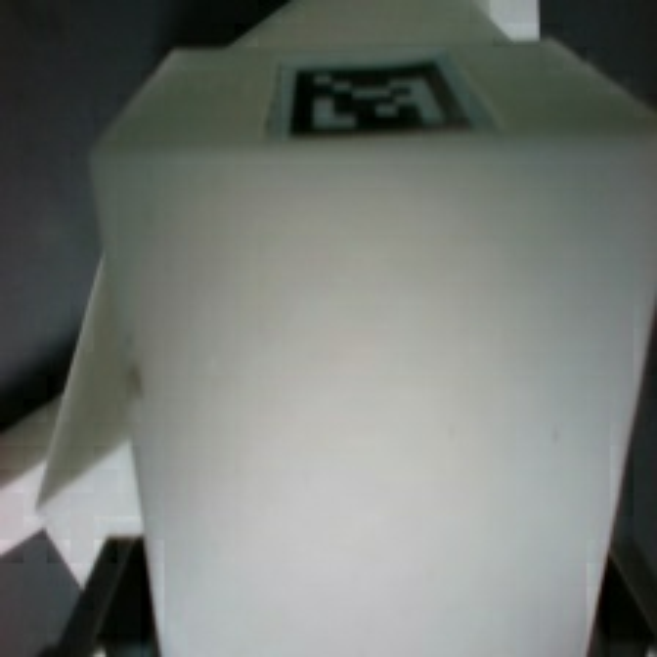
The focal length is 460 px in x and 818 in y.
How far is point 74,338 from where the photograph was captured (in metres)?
0.233

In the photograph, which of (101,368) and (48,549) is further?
(48,549)

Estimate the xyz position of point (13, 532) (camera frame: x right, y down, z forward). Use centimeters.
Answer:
(-15.6, 5.7, 22.5)

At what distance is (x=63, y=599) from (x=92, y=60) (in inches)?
7.58

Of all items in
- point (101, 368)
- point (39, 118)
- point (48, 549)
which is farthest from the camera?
point (48, 549)

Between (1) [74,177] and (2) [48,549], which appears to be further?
(2) [48,549]

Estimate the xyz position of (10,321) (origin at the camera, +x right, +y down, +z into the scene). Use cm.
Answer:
(-15.6, -0.1, 22.4)

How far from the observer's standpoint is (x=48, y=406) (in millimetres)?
240

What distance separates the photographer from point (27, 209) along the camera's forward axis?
21.0cm

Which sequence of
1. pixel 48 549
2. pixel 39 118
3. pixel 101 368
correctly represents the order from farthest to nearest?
pixel 48 549 > pixel 39 118 > pixel 101 368

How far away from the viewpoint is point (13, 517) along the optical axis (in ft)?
0.730

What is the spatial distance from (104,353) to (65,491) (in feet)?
0.078

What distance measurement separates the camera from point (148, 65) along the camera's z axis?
20.0cm

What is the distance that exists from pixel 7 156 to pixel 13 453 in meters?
0.084

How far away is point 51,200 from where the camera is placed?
0.211 m

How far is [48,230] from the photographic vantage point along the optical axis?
214mm

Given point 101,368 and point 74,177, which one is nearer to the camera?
point 101,368

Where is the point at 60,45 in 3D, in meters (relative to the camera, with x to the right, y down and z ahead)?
(-0.113, -0.064, 0.192)

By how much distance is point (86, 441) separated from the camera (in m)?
0.095

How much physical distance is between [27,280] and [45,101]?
5.2cm

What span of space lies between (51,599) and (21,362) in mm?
100

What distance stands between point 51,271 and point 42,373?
0.035 meters

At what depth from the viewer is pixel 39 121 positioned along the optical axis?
0.199m
